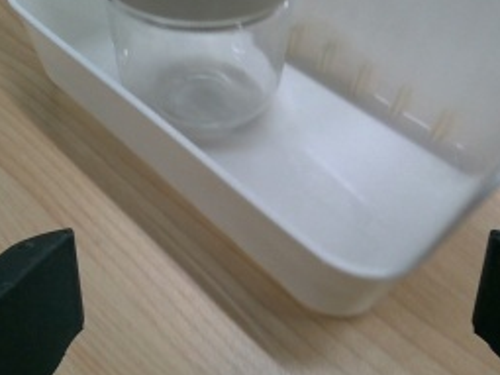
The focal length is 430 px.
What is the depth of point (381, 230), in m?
0.193
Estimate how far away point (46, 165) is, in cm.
20.6
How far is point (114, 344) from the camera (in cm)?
15.8
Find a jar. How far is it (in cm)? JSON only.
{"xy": [202, 61], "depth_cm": 17.3}
